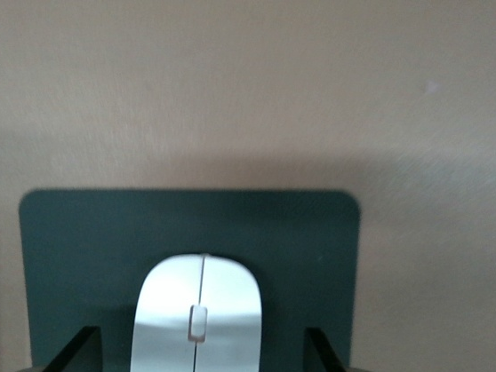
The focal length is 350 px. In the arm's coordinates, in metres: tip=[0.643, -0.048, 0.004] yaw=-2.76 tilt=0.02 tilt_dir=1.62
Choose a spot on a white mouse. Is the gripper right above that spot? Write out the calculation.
White mouse: at (194, 342)
Going straight down, the gripper lands at: (202, 347)
Error right in the image: about -0.003 m
Error up in the image: about 0.006 m
Image right, in the arm's axes = (cos(yaw), sin(yaw)) = (cos(-2.76), sin(-2.76)) = (-0.928, -0.372)
Image up, in the arm's axes = (-sin(yaw), cos(yaw)) = (0.372, -0.928)
Move = error right * image right + error up * image up = -0.003 * (-0.928, -0.372) + 0.006 * (0.372, -0.928) = (0.005, -0.004) m
Goal = tip + move = (0.643, -0.048) + (0.005, -0.004) = (0.648, -0.052) m
Length of the move = sqrt(0.005^2 + (-0.004)^2) = 0.006 m
Lined up (within 0.02 m)? 0.006 < 0.02, so yes
